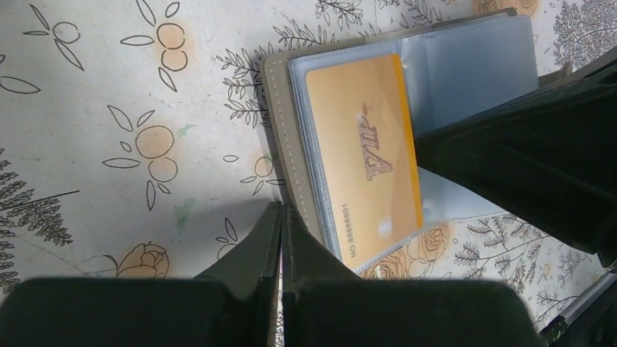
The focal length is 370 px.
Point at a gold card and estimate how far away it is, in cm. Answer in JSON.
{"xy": [358, 99], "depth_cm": 15.5}
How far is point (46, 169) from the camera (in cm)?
11.1
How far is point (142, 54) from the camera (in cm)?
12.3
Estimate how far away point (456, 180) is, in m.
0.17
